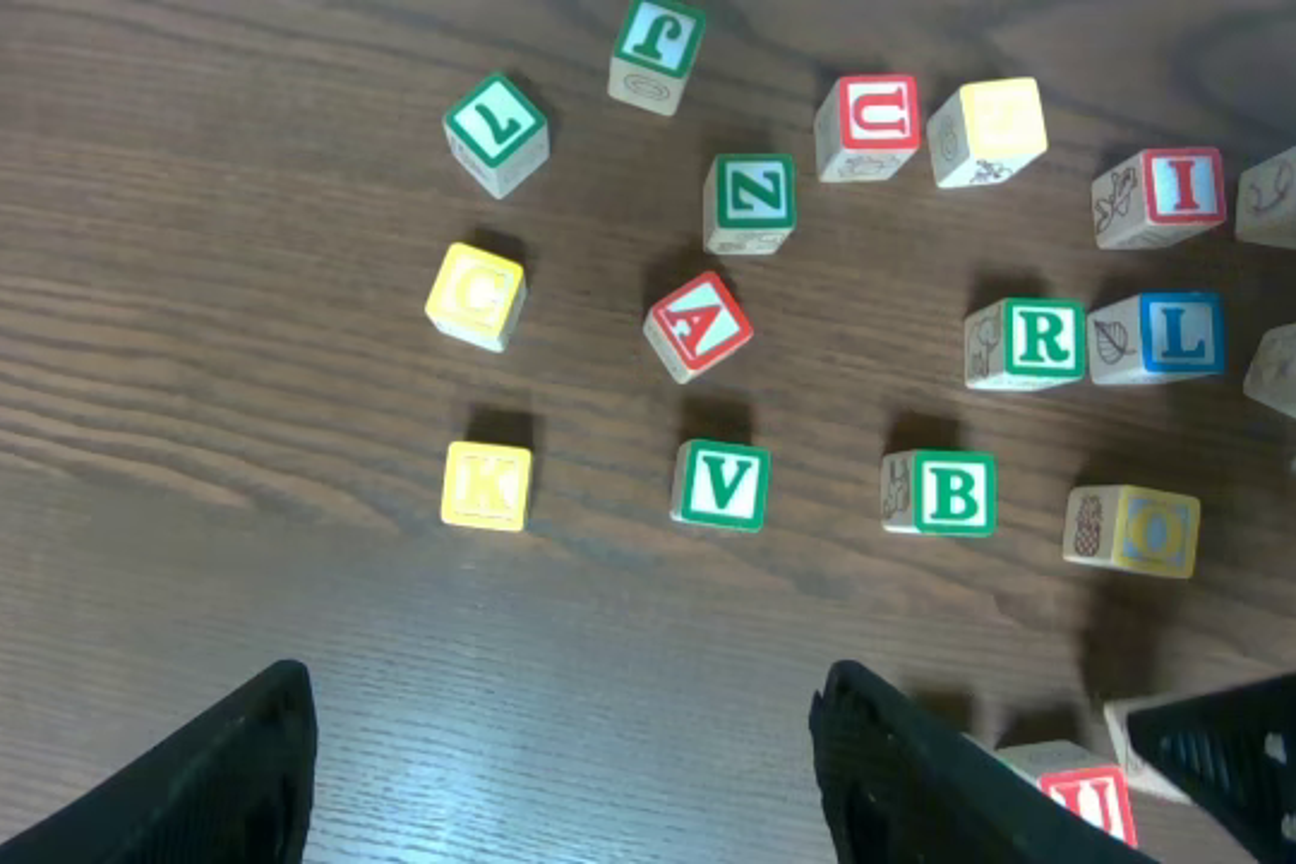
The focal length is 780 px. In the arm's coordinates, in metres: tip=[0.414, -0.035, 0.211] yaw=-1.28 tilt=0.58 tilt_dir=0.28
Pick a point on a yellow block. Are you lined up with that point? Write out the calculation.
Yellow block: pixel (486, 495)
Spot straight below the gripper: (549, 585)
Gap right in the picture ≈ -0.023 m
Gap up in the picture ≈ 0.034 m
Picture right, in the arm's axes = (cos(yaw), sin(yaw)) = (cos(-1.28), sin(-1.28)) = (0.287, -0.958)
Picture up, in the arm's axes = (-sin(yaw), cos(yaw)) = (0.958, 0.287)
Move = gap right * picture right + gap up * picture up = -0.023 * (0.287, -0.958) + 0.034 * (0.958, 0.287) = (0.026, 0.032) m
Target = tip + move = (0.414, -0.035) + (0.026, 0.032) = (0.440, -0.003) m
Length of the move = sqrt(0.026^2 + 0.032^2) = 0.041 m
Lined up (within 0.02 m)? 0.041 >= 0.02, so no
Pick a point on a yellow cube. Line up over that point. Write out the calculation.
Yellow cube: pixel (474, 303)
Spot straight below the gripper: (549, 585)
Gap right in the picture ≈ -0.029 m
Gap up in the picture ≈ 0.106 m
Picture right, in the arm's axes = (cos(yaw), sin(yaw)) = (cos(-1.28), sin(-1.28)) = (0.287, -0.958)
Picture up, in the arm's axes = (-sin(yaw), cos(yaw)) = (0.958, 0.287)
Move = gap right * picture right + gap up * picture up = -0.029 * (0.287, -0.958) + 0.106 * (0.958, 0.287) = (0.093, 0.058) m
Target = tip + move = (0.414, -0.035) + (0.093, 0.058) = (0.507, 0.023) m
Length of the move = sqrt(0.093^2 + 0.058^2) = 0.110 m
Lined up before moving (within 0.02 m)? 0.110 >= 0.02, so no
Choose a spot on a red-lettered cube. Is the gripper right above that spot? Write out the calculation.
Red-lettered cube: pixel (699, 327)
Spot straight below the gripper: (549, 585)
Gap right in the picture ≈ 0.055 m
Gap up in the picture ≈ 0.097 m
Picture right, in the arm's axes = (cos(yaw), sin(yaw)) = (cos(-1.28), sin(-1.28)) = (0.287, -0.958)
Picture up, in the arm's axes = (-sin(yaw), cos(yaw)) = (0.958, 0.287)
Move = gap right * picture right + gap up * picture up = 0.055 * (0.287, -0.958) + 0.097 * (0.958, 0.287) = (0.109, -0.025) m
Target = tip + move = (0.414, -0.035) + (0.109, -0.025) = (0.523, -0.060) m
Length of the move = sqrt(0.109^2 + (-0.025)^2) = 0.112 m
Lined up (within 0.02 m)? 0.112 >= 0.02, so no
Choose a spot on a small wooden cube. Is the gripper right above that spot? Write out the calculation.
Small wooden cube: pixel (987, 130)
Spot straight below the gripper: (549, 585)
Gap right in the picture ≈ 0.165 m
Gap up in the picture ≈ 0.175 m
Picture right, in the arm's axes = (cos(yaw), sin(yaw)) = (cos(-1.28), sin(-1.28)) = (0.287, -0.958)
Picture up, in the arm's axes = (-sin(yaw), cos(yaw)) = (0.958, 0.287)
Move = gap right * picture right + gap up * picture up = 0.165 * (0.287, -0.958) + 0.175 * (0.958, 0.287) = (0.215, -0.108) m
Target = tip + move = (0.414, -0.035) + (0.215, -0.108) = (0.629, -0.143) m
Length of the move = sqrt(0.215^2 + (-0.108)^2) = 0.241 m
Lined up (within 0.02 m)? 0.241 >= 0.02, so no
